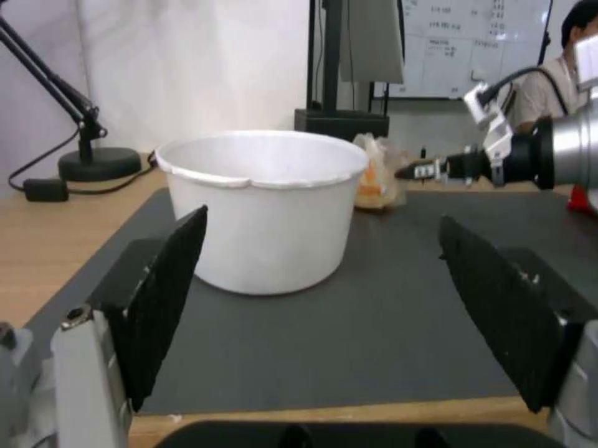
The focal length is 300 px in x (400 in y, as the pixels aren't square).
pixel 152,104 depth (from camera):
751 millimeters
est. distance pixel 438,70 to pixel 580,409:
3086 millimeters
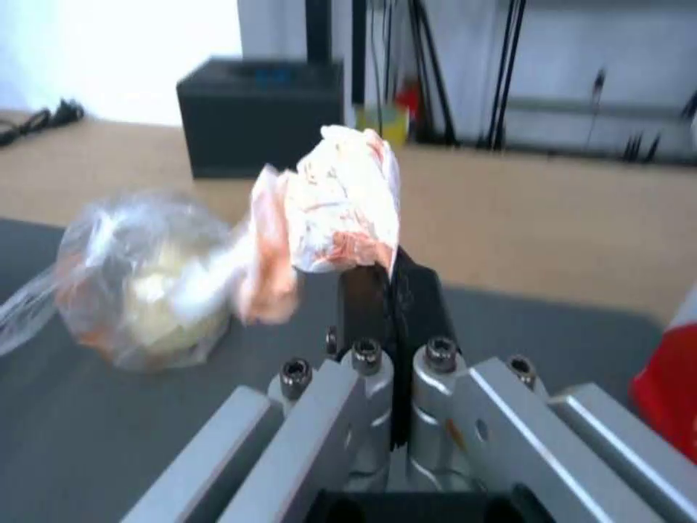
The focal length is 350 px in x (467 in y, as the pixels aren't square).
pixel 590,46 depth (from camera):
2274 millimeters
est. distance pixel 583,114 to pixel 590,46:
327 millimeters
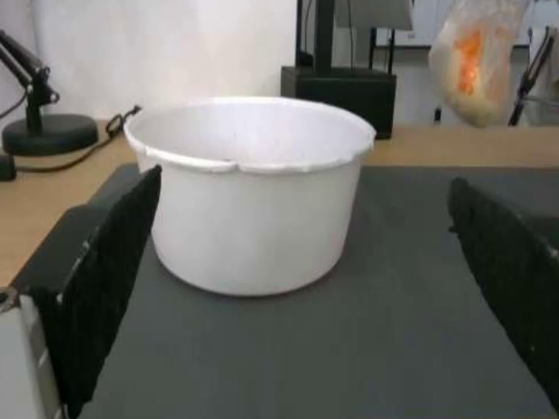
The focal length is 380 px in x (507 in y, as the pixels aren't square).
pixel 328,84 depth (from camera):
667 millimeters
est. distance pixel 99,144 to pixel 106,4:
258 millimeters
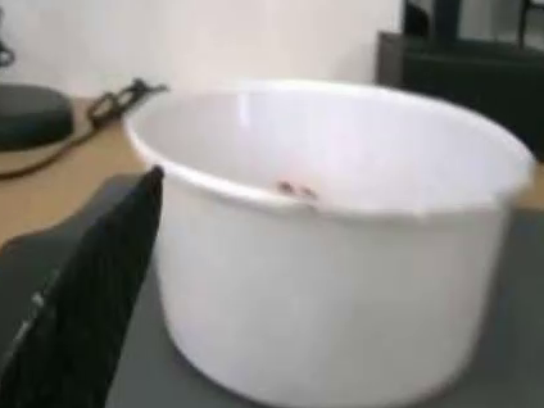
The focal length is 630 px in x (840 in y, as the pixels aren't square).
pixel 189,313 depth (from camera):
320 millimeters
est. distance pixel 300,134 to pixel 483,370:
190 millimeters
